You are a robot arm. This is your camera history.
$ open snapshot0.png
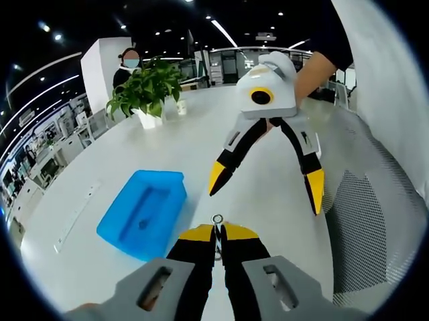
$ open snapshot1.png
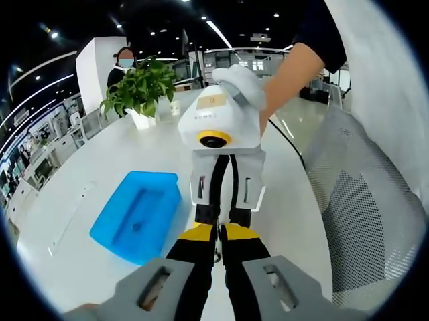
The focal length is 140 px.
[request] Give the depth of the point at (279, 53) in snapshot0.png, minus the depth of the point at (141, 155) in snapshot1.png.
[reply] -29.4cm
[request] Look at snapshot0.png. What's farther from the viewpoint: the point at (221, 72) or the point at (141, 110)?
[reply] the point at (221, 72)
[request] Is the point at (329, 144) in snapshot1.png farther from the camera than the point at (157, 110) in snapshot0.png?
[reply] no
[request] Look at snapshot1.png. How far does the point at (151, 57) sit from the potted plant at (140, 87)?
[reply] 17.7cm
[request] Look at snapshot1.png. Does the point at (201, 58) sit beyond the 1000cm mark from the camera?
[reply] no
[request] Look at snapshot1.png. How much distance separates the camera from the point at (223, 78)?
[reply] 11.0cm
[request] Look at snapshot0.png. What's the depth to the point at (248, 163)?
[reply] 32.9cm
